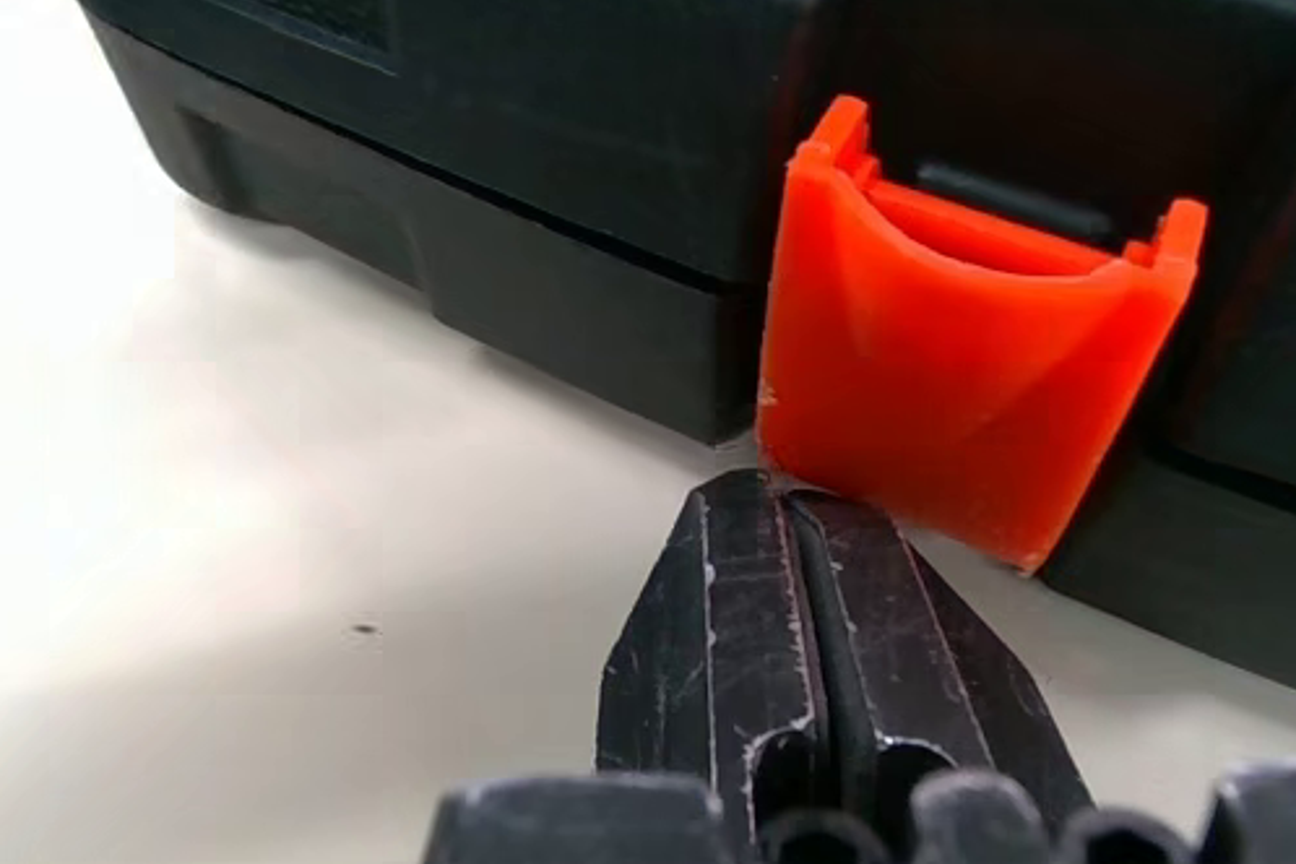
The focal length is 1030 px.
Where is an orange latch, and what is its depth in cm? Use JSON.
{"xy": [977, 365], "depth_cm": 6.9}
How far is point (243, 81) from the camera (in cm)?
10.1
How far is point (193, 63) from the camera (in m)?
0.102
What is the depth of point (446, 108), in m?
0.087
